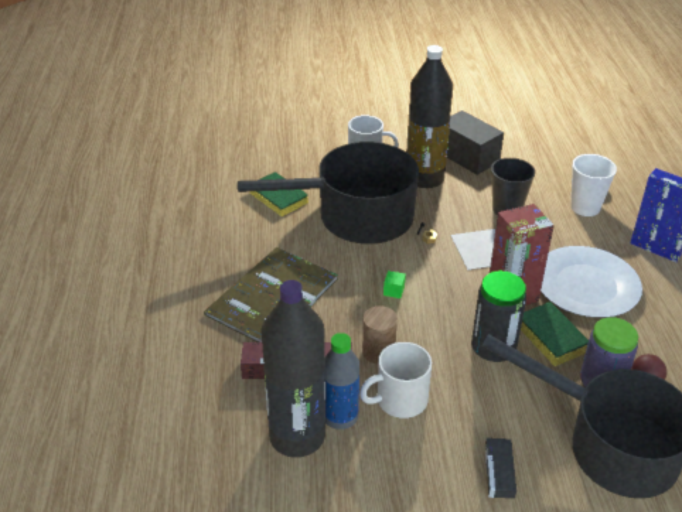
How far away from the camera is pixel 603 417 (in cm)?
137.7

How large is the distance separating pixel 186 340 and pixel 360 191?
53.2 cm

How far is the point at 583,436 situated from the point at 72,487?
2.478 feet

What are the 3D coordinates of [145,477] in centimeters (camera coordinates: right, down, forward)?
(-29.0, 32.8, 130.1)

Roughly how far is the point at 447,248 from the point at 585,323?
1.015 feet

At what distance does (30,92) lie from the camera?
2.153 m

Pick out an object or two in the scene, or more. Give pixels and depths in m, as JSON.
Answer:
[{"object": "bottle", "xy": [295, 374], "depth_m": 1.204}, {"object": "pot", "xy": [362, 178], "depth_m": 1.840}, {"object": "cup", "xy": [590, 188], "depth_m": 1.725}]

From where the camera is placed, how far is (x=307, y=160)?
1933 millimetres

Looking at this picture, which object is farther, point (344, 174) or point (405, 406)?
point (344, 174)

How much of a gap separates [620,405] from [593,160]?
59.3cm

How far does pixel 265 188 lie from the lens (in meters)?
1.639

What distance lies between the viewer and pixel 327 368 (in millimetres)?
1293

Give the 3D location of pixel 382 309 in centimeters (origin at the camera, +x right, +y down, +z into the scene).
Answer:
(7.1, 8.9, 145.4)

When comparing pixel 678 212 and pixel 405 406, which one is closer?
pixel 405 406

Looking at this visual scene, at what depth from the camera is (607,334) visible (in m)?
1.359

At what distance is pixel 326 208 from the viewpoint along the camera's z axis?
1.712m

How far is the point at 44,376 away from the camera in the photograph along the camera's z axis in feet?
4.753

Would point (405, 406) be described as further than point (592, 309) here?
No
